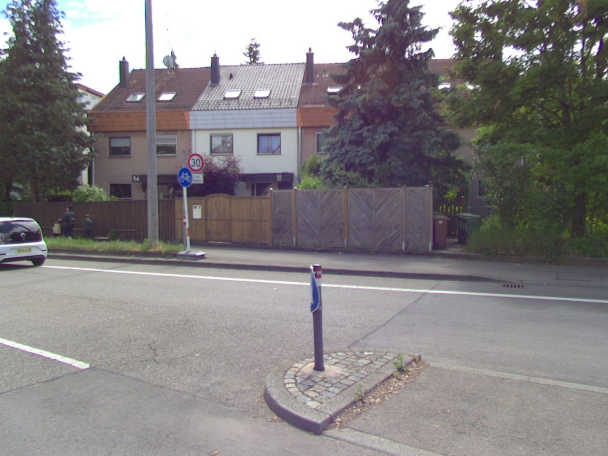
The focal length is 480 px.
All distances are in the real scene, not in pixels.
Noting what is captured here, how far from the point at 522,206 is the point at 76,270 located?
40.8 ft

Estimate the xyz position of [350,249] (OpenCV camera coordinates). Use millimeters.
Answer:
(1423, 621, 14690)

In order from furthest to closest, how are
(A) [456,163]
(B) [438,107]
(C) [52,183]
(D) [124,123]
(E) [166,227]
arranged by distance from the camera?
1. (D) [124,123]
2. (C) [52,183]
3. (E) [166,227]
4. (A) [456,163]
5. (B) [438,107]

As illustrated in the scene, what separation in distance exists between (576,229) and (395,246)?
5000 mm

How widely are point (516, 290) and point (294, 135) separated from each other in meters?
18.9

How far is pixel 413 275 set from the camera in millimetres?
10893

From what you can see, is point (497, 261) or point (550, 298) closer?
point (550, 298)

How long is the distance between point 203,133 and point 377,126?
45.7 feet

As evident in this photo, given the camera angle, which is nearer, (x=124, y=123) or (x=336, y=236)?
(x=336, y=236)

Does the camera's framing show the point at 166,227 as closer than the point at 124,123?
Yes

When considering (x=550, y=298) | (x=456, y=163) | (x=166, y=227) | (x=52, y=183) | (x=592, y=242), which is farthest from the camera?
(x=52, y=183)

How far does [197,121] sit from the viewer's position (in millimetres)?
26640

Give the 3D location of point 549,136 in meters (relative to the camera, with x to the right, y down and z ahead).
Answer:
(6.22, -2.25, 12.08)

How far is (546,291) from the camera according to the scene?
29.6ft

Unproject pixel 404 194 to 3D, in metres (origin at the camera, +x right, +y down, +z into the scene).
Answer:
(2.88, -0.93, 13.69)

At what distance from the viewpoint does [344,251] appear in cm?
1458

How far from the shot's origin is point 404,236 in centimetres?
1374

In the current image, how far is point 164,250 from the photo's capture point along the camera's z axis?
14.7 meters

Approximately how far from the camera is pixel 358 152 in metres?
15.7

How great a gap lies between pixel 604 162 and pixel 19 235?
14.7 meters

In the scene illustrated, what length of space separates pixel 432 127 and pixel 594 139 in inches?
211

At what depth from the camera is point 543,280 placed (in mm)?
10054

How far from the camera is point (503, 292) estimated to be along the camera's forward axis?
29.3ft
